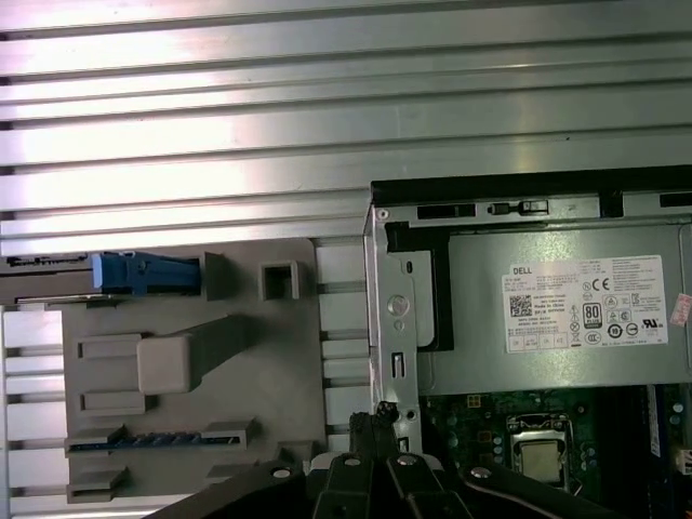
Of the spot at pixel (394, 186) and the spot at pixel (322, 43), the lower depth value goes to the spot at pixel (394, 186).
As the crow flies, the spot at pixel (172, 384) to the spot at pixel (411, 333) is 0.13m.
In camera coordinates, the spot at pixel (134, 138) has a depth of 0.37m.
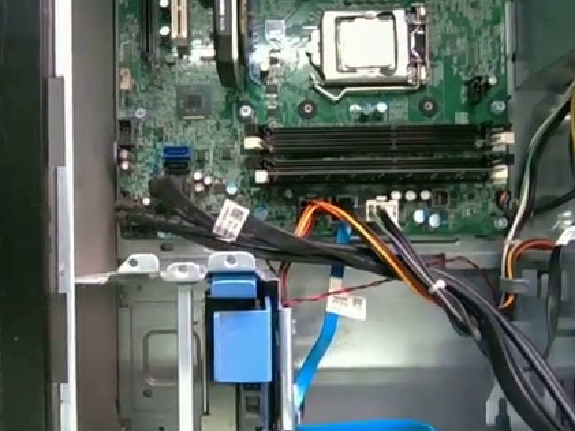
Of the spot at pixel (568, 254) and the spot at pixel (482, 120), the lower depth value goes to the spot at pixel (568, 254).
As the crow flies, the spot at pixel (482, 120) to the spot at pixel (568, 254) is 0.11m.
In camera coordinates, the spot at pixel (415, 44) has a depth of 0.35m.
